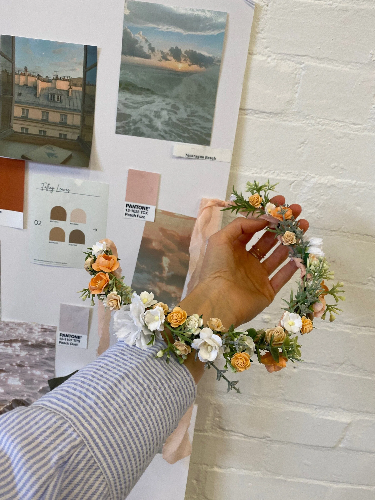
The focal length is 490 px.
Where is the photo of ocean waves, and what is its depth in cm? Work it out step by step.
Location: (167, 104)
Endpoints: (119, 99), (214, 108)
Size in pixels = √((214 − 119)² + (108 − 99)²) = 95 px
Actual size ≈ 11.0 cm
Depth = focal length × actual size ÷ size in pixels = 490 × 11.0 ÷ 95 = 56.7 cm
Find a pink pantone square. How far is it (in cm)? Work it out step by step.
Location: (142, 187)
Endpoints: (132, 168), (154, 205)
Size in pixels = √((154 − 132)² + (205 − 168)²) = 43 px
Actual size ≈ 5.2 cm
Depth = focal length × actual size ÷ size in pixels = 490 × 5.2 ÷ 43 = 59.3 cm
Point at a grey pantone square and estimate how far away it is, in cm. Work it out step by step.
Location: (74, 319)
Endpoints: (60, 306), (87, 331)
Size in pixels = √((87 − 60)² + (331 − 306)²) = 37 px
Actual size ≈ 4.9 cm
Depth = focal length × actual size ÷ size in pixels = 490 × 4.9 ÷ 37 = 64.9 cm
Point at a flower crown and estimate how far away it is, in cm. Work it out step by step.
Location: (214, 335)
Endpoints: (82, 299), (342, 283)
Size in pixels = √((342 − 82)² + (299 − 283)²) = 260 px
Actual size ≈ 26.4 cm
Depth = focal length × actual size ÷ size in pixels = 490 × 26.4 ÷ 260 = 49.8 cm
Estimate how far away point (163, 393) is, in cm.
46.0
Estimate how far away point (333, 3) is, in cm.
53.8
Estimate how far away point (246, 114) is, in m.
0.566
